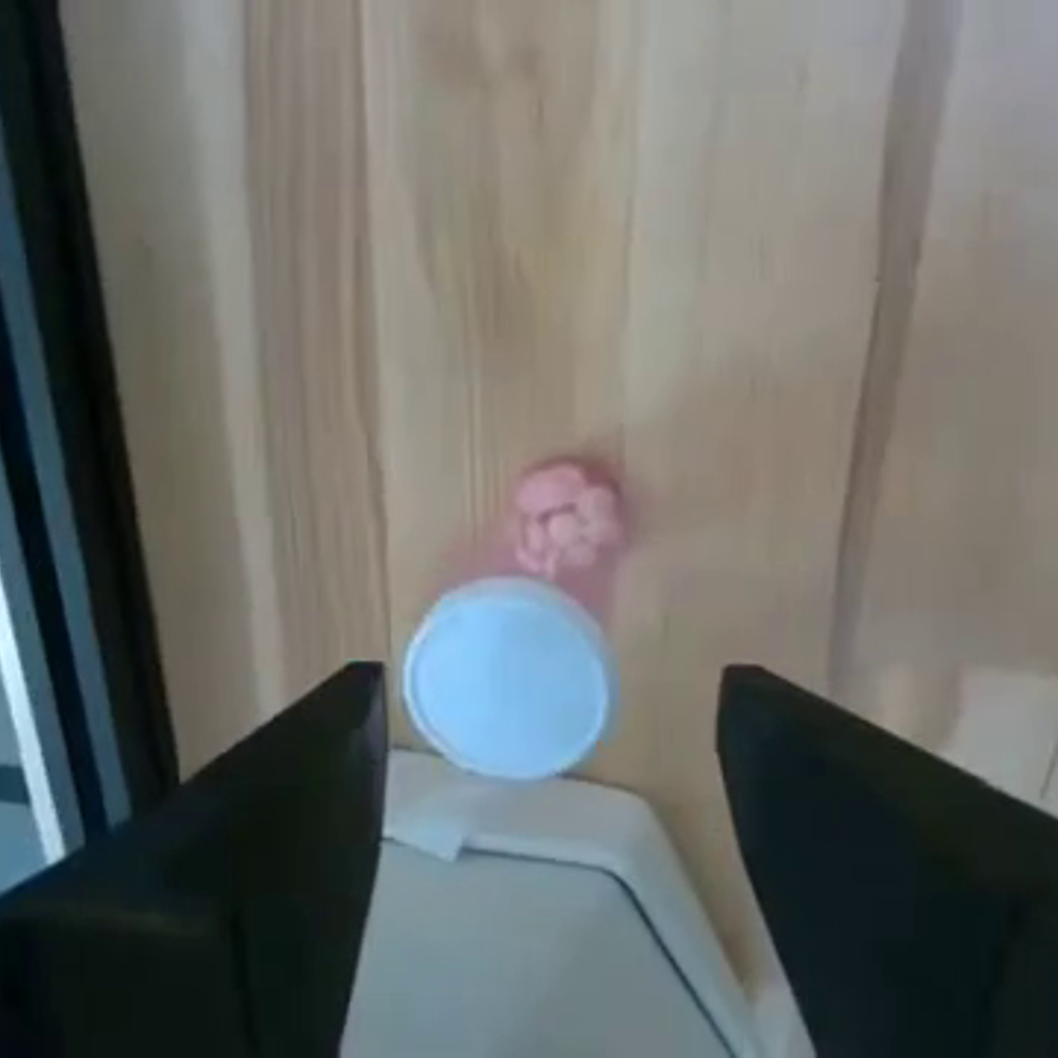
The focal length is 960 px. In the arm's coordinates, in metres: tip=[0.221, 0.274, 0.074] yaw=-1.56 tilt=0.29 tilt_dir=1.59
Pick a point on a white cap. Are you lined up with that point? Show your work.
White cap: at (509, 677)
Where the gripper would land: (557, 704)
Offset right in the image: about -0.005 m
Offset up in the image: about 0.003 m
Image right, in the arm's axes = (cos(yaw), sin(yaw)) = (cos(-1.56), sin(-1.56)) = (0.011, -1.000)
Image up, in the arm's axes = (-sin(yaw), cos(yaw)) = (1.000, 0.011)
Move = offset right * image right + offset up * image up = -0.005 * (0.011, -1.000) + 0.003 * (1.000, 0.011) = (0.003, 0.005) m
Goal = tip + move = (0.221, 0.274) + (0.003, 0.005) = (0.224, 0.279) m
Length of the move = sqrt(0.003^2 + 0.005^2) = 0.006 m
Lined up (within 0.02 m)? 0.006 < 0.02, so yes
